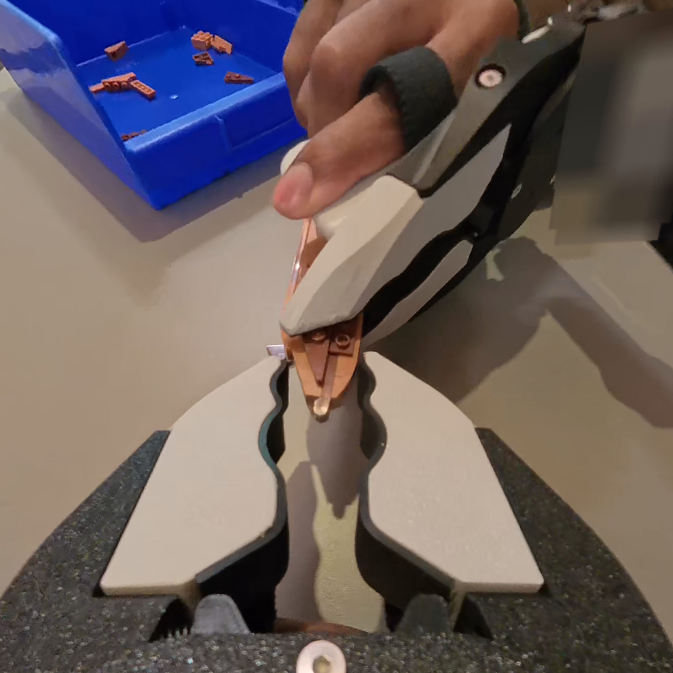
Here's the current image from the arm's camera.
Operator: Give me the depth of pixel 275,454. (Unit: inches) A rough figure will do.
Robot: around 4 inches
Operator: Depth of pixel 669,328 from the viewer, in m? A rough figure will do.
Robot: around 0.23 meters
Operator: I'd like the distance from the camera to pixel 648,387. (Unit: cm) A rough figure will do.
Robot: around 20 centimeters
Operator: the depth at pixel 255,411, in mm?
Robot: around 98 millimeters
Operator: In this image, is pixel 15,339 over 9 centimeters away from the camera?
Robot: yes
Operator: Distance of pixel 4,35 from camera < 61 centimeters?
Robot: yes
